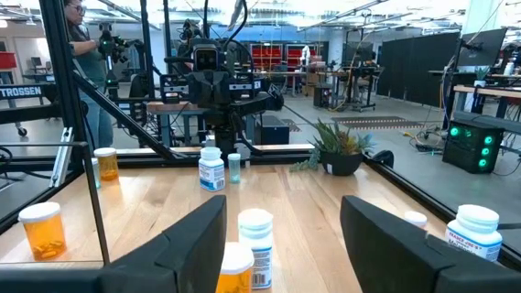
> How far do I need to slide sideways to line up with the white bottle near x=472, y=235? Round it. Tell me briefly.
Roughly 9 inches right.
> How far away from the fingertips is the white cap near x=236, y=263? Round it. Answer in a sentence.
It's 8 inches.
> After a 4 inches push forward along its pointing axis, is the end effector still shy of the white bottle near x=472, y=235? Return a boolean.
True
> Determine the vertical component, in the gripper camera image, of the white bottle near x=472, y=235's offset from the gripper's pointing line. Round it. Tell me briefly.
6 inches down relative to the gripper axis.
